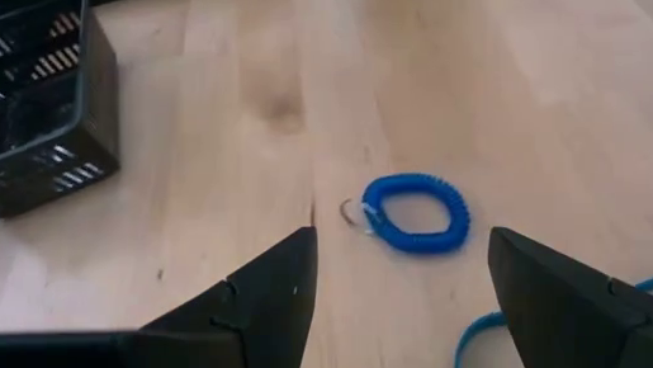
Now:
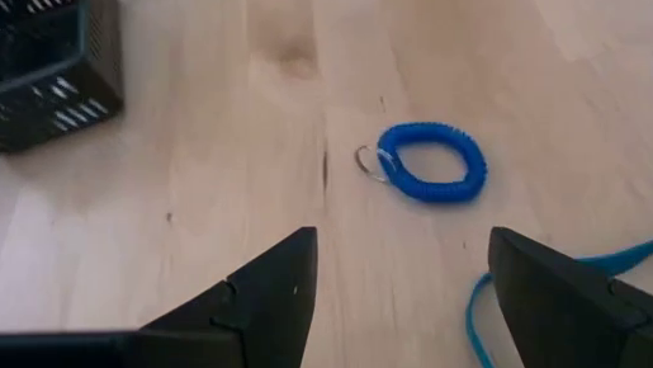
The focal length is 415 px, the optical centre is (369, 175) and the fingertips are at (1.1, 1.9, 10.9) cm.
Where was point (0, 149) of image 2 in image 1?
out of view
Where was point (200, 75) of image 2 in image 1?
[194, 134]
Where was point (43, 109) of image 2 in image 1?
[41, 174]
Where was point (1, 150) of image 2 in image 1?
[0, 215]
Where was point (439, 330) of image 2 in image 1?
out of view
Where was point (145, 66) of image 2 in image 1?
[140, 127]
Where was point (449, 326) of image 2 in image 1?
out of view
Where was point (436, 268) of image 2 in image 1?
[423, 320]
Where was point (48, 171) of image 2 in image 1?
[45, 233]
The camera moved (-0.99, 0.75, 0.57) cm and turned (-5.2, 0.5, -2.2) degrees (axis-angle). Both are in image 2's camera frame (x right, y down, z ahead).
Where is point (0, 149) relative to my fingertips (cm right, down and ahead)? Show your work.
Match in image 1: out of view, so can't triangulate
Depth ~ 24.3 cm
Right of the camera ~ -21.8 cm
Down from the camera ~ -1.6 cm
Offset = (right, down, depth) - fingertips = (-21.8, -1.6, 24.3) - (1.1, 1.9, 10.9) = (-22.9, -3.5, 13.4) cm
Between the fingers? no
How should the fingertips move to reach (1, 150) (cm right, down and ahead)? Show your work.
Match in image 1: (0, 215)
Lens distortion: small, but the parallax is too slight for a reliable depth
Depth ~ 24.5 cm
Right of the camera ~ -22.0 cm
Down from the camera ~ -1.5 cm
Offset = (right, down, depth) - fingertips = (-22.0, -1.5, 24.5) - (1.1, 1.9, 10.9) = (-23.1, -3.4, 13.6) cm
Between the fingers? no
